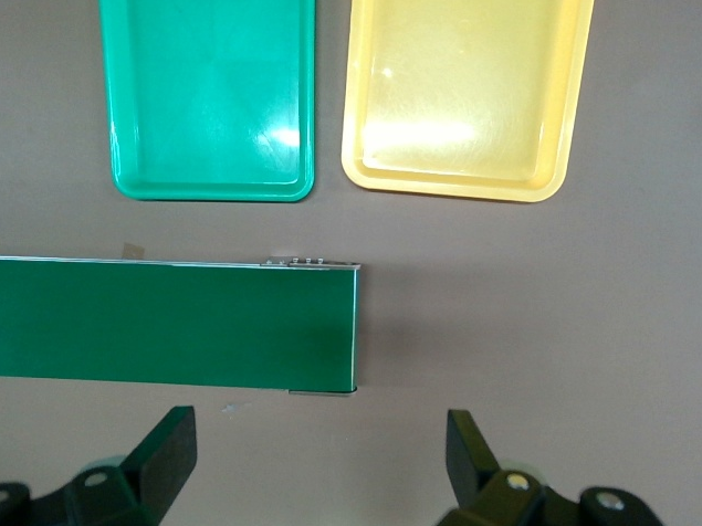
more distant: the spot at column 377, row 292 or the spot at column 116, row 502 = The spot at column 377, row 292.
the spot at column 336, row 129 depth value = 0.530 m.
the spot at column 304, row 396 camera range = 0.594 m.
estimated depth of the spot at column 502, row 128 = 0.518 m.
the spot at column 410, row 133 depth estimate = 0.525 m.
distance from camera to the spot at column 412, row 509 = 0.615 m.
